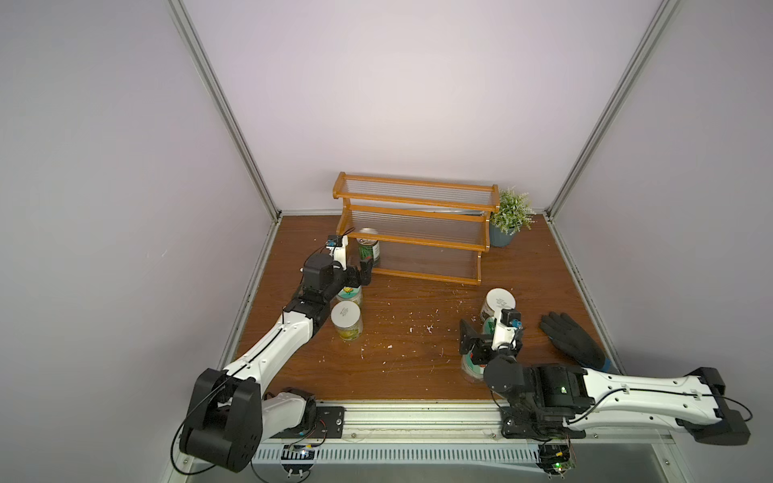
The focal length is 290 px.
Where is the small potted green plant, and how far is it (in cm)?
(515, 214), 98.1 cm
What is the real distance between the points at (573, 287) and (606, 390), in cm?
63.6
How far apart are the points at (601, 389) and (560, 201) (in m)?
0.86
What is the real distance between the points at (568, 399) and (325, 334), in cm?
65.4
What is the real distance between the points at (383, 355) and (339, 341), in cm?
14.0
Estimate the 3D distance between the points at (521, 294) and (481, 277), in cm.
14.9
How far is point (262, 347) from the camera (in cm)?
49.9
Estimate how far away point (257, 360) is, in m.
0.47
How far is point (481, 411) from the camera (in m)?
0.78
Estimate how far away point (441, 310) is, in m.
0.95
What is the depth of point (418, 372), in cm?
83.3
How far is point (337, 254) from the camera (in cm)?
75.3
